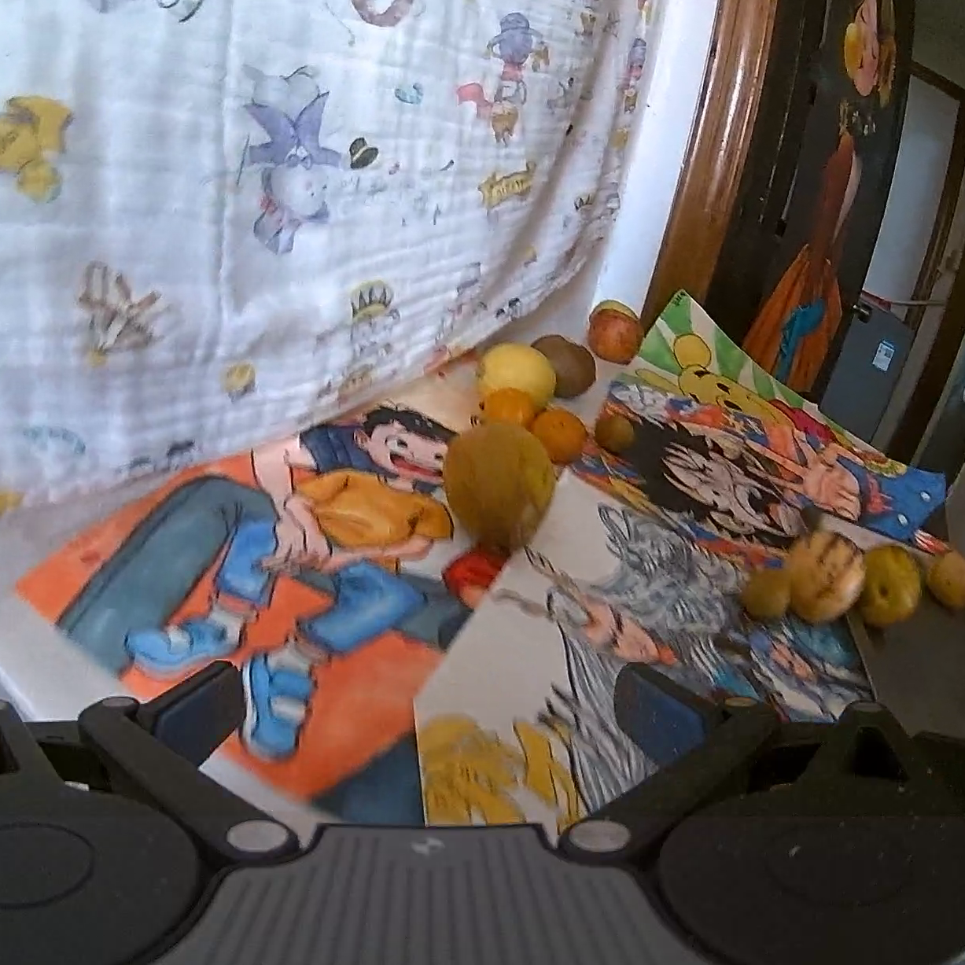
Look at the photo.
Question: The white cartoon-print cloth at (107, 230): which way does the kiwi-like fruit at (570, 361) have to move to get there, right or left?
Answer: Left.

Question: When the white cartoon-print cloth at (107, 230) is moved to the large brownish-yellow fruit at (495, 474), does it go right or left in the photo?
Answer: Right.

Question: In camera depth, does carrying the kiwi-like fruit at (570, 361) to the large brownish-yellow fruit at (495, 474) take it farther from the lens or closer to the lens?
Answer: Closer.

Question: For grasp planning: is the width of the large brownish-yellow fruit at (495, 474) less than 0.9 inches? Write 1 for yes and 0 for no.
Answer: 0

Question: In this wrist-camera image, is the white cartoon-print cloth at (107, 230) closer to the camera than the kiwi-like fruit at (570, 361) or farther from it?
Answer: Closer.

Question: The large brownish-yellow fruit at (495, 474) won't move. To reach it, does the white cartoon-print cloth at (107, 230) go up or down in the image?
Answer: Down.

